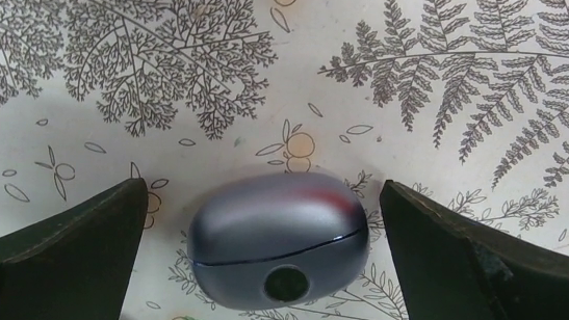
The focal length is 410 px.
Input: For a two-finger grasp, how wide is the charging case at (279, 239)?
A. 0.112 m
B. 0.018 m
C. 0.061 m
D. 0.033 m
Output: C
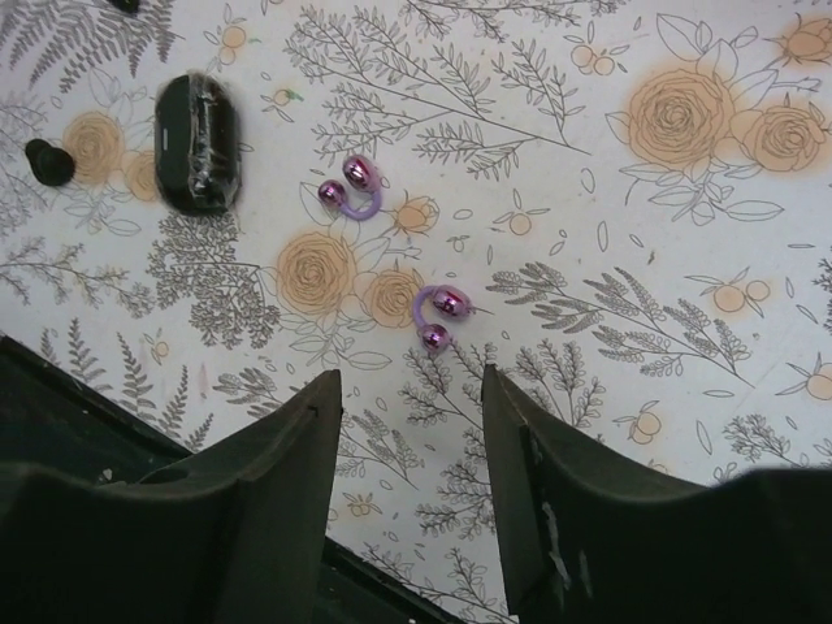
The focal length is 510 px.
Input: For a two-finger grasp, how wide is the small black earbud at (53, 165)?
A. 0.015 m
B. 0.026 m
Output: B
